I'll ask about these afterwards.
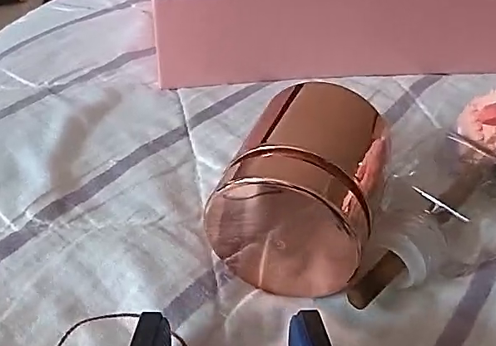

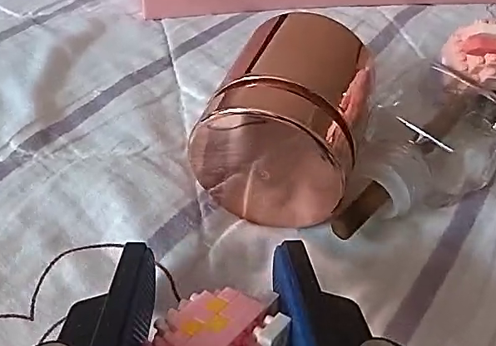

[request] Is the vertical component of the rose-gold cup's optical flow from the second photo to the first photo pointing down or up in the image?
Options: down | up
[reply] down
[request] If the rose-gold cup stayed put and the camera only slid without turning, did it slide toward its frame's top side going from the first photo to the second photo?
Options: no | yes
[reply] no
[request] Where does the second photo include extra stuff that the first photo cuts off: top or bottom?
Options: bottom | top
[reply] bottom
